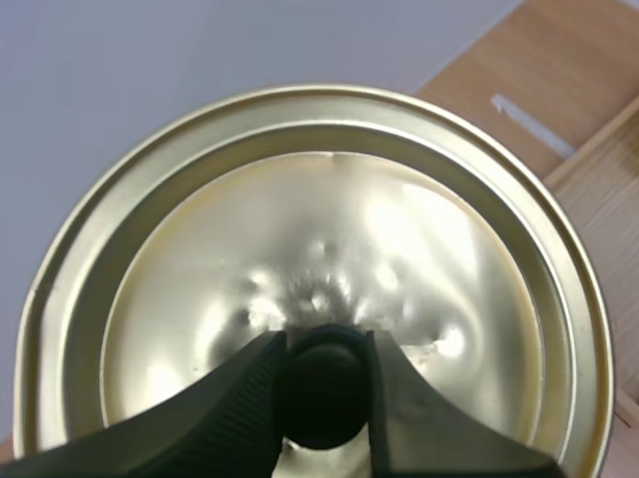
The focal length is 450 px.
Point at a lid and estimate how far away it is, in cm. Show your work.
Location: (301, 207)
Endpoints: (45, 258), (602, 305)
Size in pixels = √((602 − 45)² + (305 − 258)²) = 559 px
Real size ≈ 17.6 cm
Distance from the camera = focal length × real size ÷ size in pixels = 450 × 17.6 ÷ 559 = 14.2 cm
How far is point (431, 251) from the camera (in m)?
0.153
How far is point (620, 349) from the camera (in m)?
0.304
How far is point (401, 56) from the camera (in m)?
0.405
